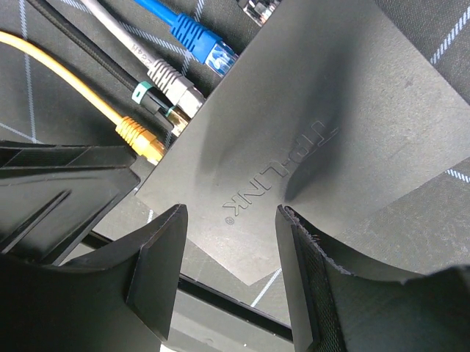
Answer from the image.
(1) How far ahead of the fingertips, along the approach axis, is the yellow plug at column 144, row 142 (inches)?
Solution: About 1.7in, forward only.
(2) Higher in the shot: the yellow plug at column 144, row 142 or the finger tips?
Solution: The yellow plug at column 144, row 142 is higher in the shot.
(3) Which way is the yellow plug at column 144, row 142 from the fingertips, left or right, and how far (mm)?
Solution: From here, 52mm left.
